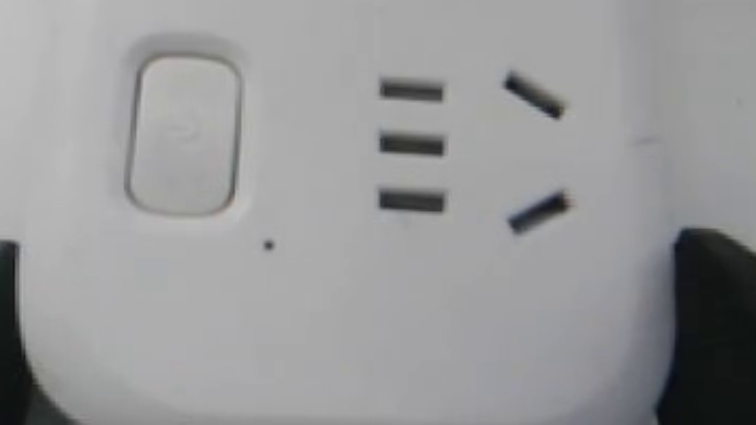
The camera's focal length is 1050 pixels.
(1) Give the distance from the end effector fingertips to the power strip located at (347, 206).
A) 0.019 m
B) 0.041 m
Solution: A
